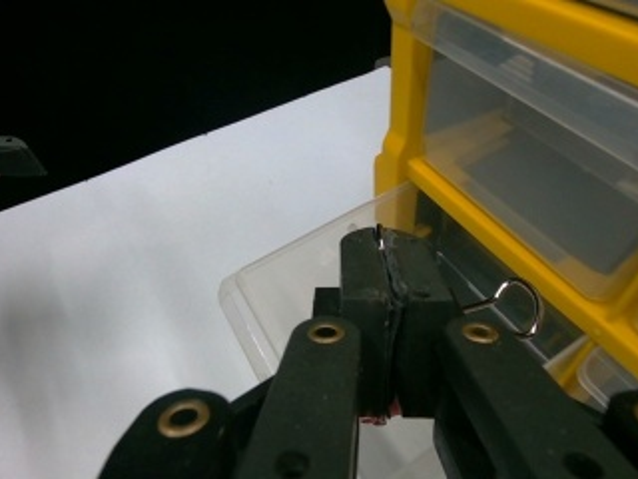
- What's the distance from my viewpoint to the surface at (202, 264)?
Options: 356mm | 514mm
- 356mm
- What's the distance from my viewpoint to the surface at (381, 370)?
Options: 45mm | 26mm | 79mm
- 79mm
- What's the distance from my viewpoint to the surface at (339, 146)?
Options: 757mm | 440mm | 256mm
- 440mm
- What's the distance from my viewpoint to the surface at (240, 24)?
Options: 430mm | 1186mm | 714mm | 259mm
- 714mm
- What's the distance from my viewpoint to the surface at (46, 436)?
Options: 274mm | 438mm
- 274mm
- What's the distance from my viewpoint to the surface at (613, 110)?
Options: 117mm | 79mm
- 117mm
